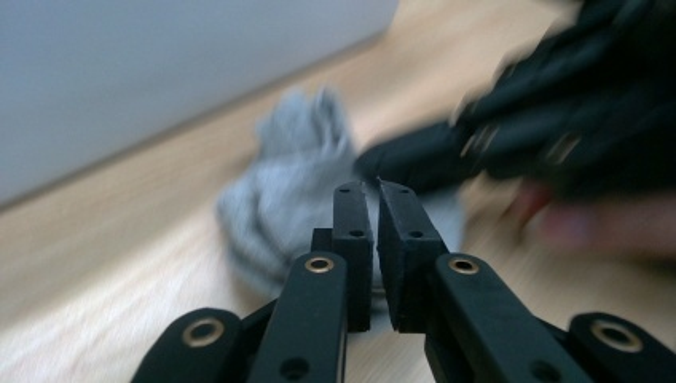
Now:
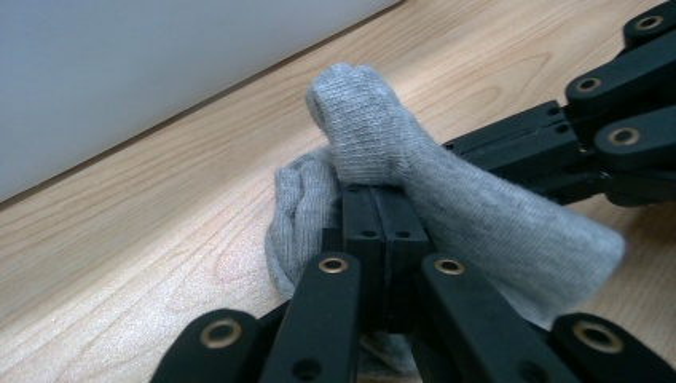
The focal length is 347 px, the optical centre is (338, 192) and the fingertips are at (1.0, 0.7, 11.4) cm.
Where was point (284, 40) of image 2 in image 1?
[283, 63]
